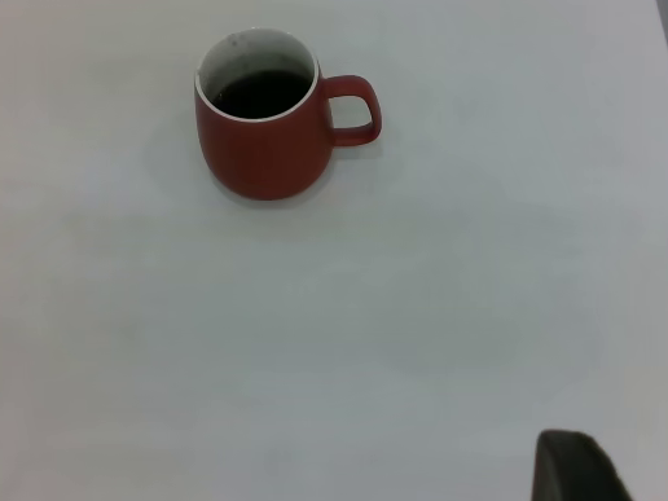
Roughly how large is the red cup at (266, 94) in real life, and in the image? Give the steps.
Actual size ≈ 11.0 cm
Opposite edges: (226, 37), (321, 171)
Size in the image = sqrt((321 - 226)^2 + (171 - 37)^2) = 164 px
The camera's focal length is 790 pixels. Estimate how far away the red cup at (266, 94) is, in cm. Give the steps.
Depth = focal length * actual size / size in the image = 790 * 11.0 / 164 = 53.0 cm
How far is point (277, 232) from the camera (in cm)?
55.3
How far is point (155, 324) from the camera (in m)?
0.521
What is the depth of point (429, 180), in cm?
57.1
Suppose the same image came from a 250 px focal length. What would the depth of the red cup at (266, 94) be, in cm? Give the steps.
Depth = focal length * actual size / size in the image = 250 * 11.0 / 164 = 16.8 cm
